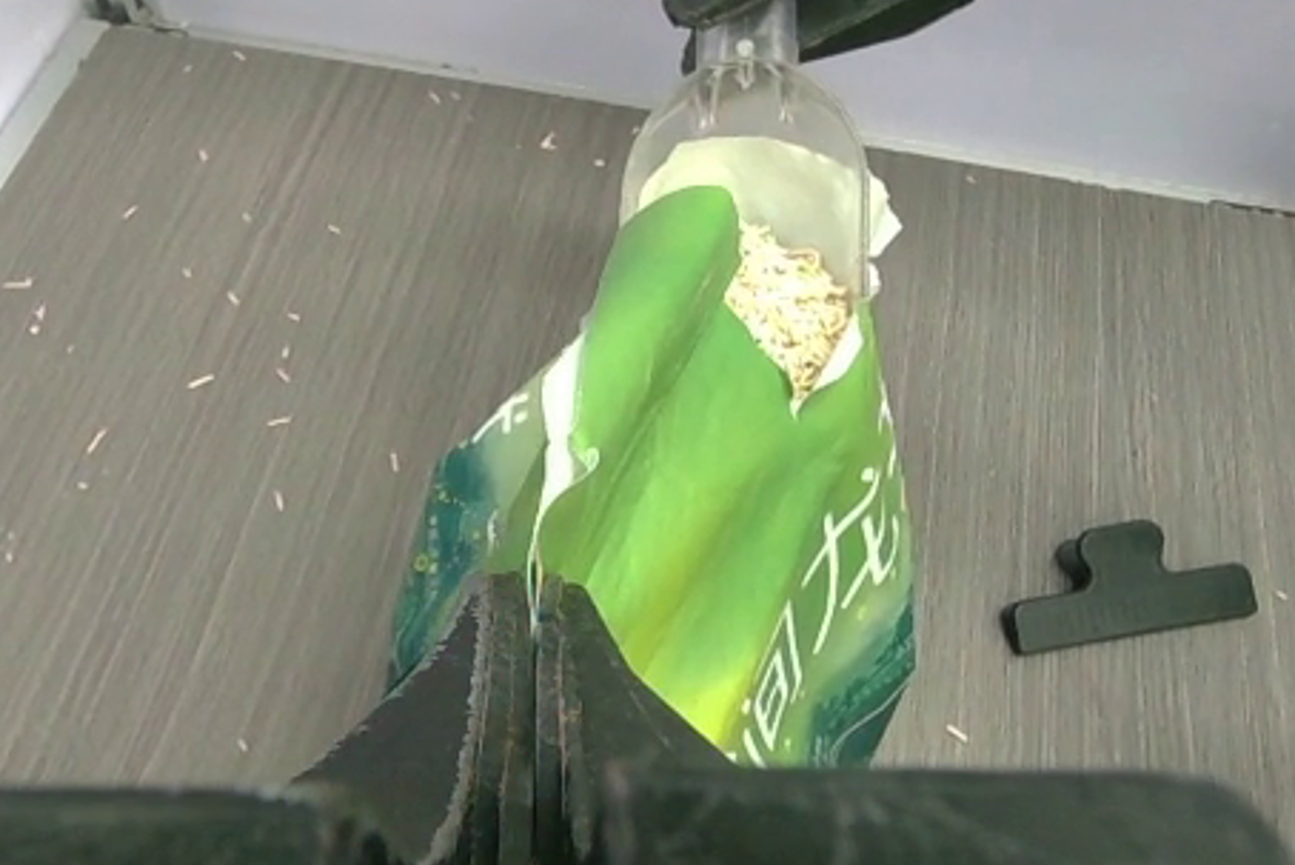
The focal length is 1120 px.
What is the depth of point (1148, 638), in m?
0.445
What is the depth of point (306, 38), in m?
0.665
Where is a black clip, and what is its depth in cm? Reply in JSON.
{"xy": [1125, 595], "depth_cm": 44.3}
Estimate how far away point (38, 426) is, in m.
0.506
